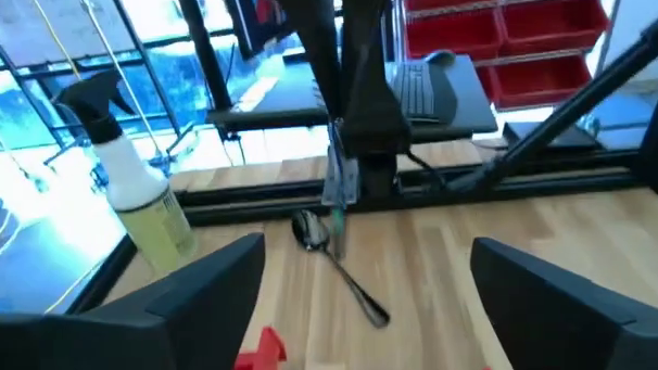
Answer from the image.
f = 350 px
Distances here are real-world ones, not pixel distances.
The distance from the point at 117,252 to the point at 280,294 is 26.1cm.
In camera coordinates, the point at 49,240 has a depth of 240.8cm.
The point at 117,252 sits 50.3cm from the camera.
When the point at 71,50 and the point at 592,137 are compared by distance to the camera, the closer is the point at 592,137.
